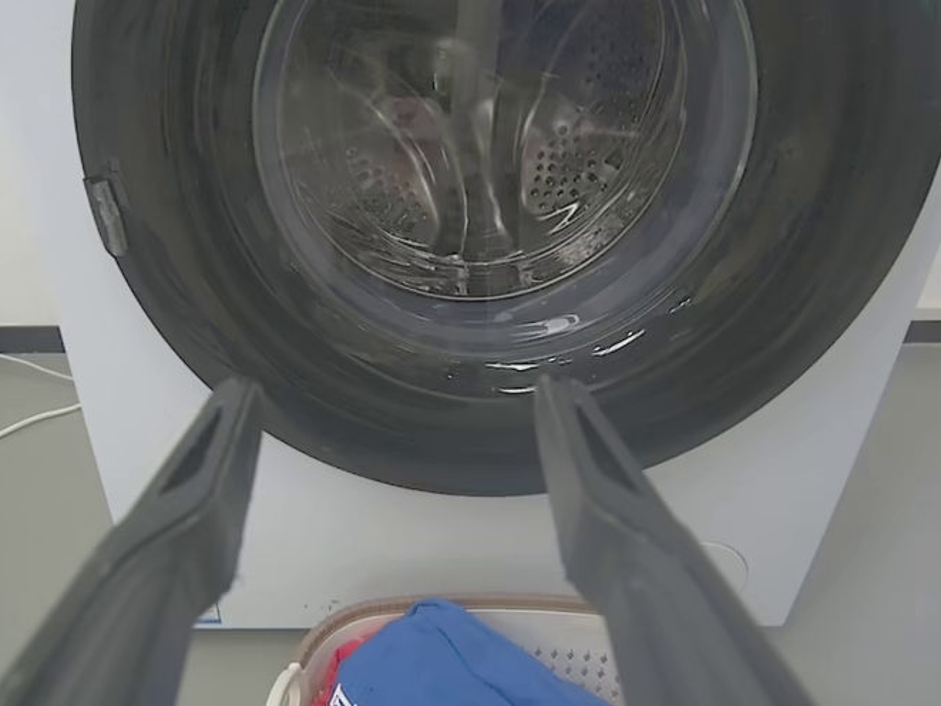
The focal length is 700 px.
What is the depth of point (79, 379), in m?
0.52
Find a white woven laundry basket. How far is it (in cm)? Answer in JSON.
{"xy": [550, 627], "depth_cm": 54.1}
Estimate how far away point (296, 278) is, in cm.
47.8
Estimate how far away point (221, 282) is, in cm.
45.0
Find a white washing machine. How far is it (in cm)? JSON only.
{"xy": [480, 124], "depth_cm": 46.1}
